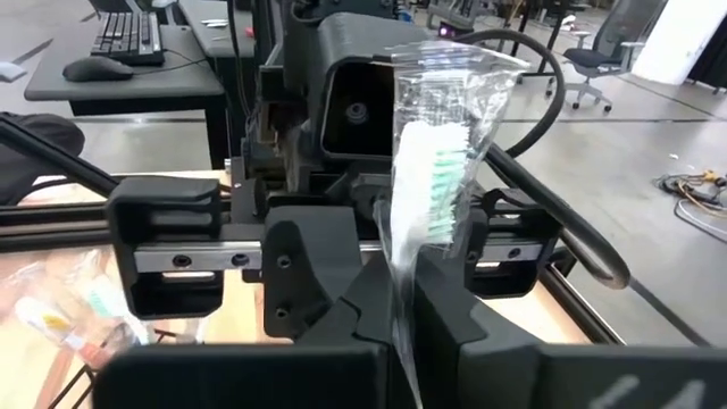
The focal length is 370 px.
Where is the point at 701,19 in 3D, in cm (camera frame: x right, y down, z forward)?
(371.5, -204.5, 404.8)

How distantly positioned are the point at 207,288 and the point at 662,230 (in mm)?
2918

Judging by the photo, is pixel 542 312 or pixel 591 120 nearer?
pixel 542 312

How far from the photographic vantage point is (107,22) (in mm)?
1007

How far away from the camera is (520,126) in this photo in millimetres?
3406

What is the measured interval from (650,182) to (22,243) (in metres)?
3.540

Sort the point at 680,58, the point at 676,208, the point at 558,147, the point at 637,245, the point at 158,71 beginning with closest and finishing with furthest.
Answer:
the point at 158,71
the point at 637,245
the point at 676,208
the point at 558,147
the point at 680,58

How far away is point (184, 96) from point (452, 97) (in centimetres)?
83.9

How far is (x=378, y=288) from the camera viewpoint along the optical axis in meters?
0.081

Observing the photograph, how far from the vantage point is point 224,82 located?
32.51 inches

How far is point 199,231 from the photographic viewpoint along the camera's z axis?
139 mm

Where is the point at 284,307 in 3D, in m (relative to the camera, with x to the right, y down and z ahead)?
(-0.030, 0.039, 0.140)

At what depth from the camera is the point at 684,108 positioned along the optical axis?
431.0 centimetres

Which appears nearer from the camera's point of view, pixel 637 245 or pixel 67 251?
pixel 67 251

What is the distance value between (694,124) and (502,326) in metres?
5.483

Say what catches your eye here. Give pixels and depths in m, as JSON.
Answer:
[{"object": "green toothbrush", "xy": [433, 170], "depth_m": 0.091}]

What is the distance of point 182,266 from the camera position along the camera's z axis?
0.138 metres

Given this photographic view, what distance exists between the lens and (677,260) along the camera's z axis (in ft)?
6.808
